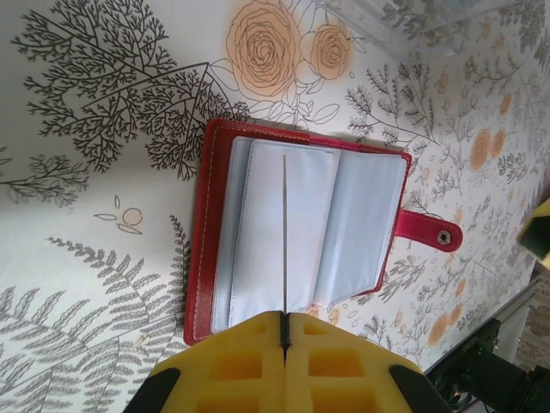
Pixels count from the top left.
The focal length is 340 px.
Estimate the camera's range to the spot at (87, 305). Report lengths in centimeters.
13 centimeters
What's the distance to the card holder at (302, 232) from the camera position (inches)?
7 inches
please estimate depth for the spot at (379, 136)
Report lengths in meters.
0.21 meters
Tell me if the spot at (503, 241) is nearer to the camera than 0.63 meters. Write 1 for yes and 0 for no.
1
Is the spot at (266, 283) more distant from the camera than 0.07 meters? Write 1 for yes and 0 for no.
1
